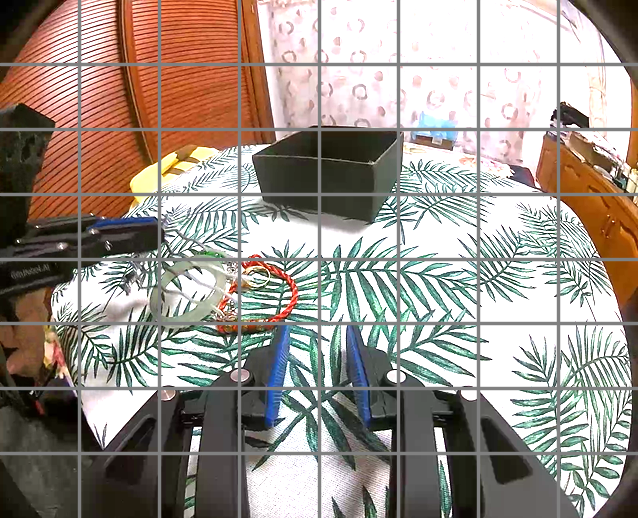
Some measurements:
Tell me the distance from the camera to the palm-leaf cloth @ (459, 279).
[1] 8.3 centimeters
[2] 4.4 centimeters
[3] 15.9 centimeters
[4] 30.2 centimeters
[3]
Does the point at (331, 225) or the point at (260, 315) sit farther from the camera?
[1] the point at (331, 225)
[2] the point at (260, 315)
[1]
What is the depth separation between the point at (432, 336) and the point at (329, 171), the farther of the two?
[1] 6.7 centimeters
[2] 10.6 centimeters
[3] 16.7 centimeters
[1]
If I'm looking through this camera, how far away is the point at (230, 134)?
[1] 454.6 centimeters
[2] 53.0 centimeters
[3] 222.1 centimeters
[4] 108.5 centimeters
[4]
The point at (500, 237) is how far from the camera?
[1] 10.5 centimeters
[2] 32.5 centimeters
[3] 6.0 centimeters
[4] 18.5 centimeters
[4]
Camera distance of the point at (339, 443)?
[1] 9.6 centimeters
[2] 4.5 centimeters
[1]
